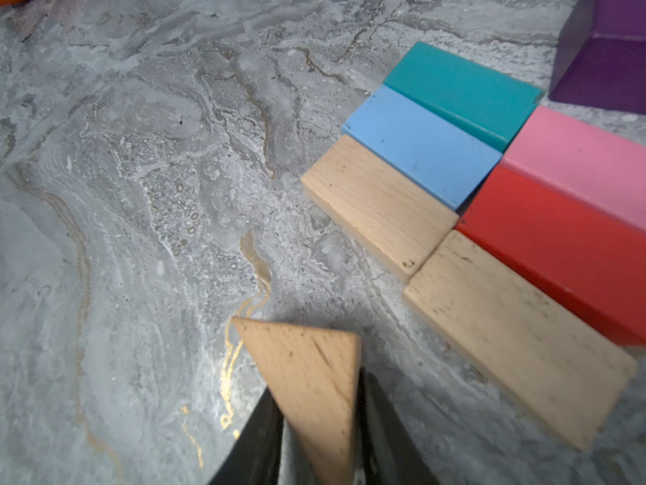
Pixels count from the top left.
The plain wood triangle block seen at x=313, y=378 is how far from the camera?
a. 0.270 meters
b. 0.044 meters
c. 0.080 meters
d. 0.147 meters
c.
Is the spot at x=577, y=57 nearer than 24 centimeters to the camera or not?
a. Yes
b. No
a.
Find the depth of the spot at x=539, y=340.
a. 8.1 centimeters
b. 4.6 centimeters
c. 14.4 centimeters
a.
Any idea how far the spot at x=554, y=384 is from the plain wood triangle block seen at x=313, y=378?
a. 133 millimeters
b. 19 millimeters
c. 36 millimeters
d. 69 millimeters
d.
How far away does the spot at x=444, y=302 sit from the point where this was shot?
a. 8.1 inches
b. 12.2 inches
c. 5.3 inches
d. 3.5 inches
d.
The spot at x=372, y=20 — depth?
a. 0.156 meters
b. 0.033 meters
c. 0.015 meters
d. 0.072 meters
a.
